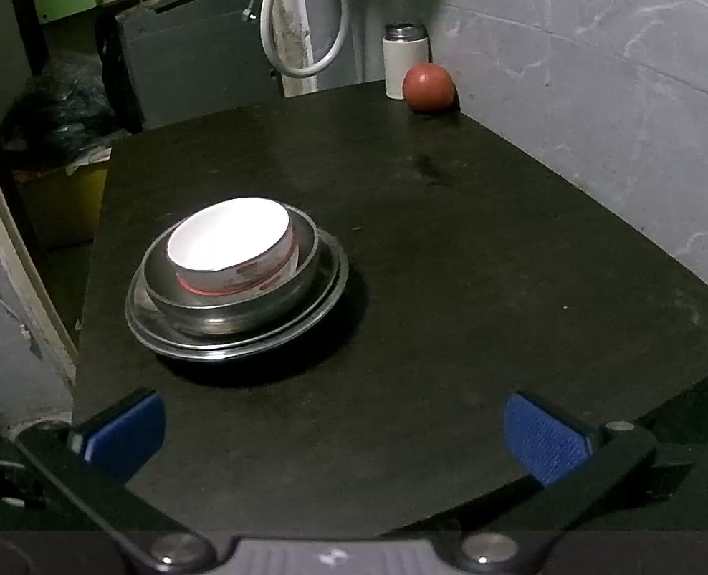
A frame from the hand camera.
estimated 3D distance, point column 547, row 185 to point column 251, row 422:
37.7 cm
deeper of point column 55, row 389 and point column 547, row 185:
Point column 55, row 389
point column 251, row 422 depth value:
32.5 cm
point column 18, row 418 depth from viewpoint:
130.0 cm
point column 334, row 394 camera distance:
33.8 cm
